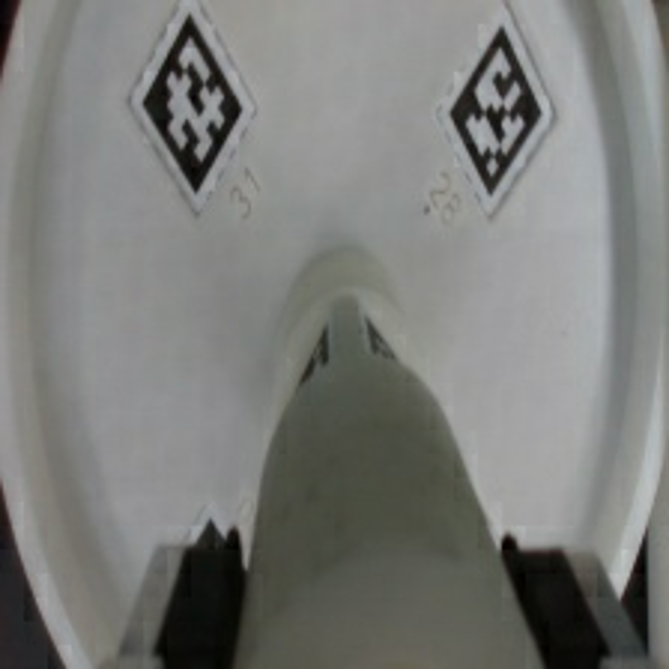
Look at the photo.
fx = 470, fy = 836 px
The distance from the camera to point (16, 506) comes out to 14.1 cm.
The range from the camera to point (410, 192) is 14.4 cm.
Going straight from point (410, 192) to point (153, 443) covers 9.3 cm.
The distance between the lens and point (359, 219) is 14.5 cm.
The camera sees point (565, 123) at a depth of 14.3 cm.
